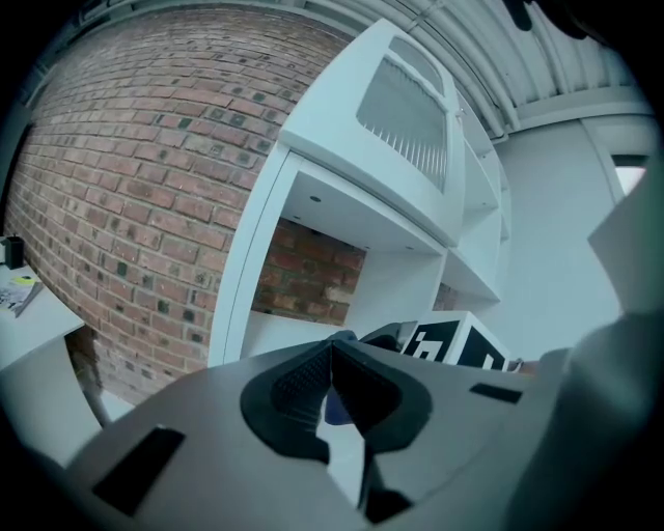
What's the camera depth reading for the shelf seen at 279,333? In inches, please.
Estimated at 11.0 inches.
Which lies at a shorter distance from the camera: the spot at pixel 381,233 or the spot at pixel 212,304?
Closer: the spot at pixel 381,233
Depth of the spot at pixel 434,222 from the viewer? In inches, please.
7.5 inches.
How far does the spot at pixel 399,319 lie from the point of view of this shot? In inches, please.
That's 10.8 inches.
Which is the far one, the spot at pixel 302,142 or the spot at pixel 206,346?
My answer is the spot at pixel 206,346.
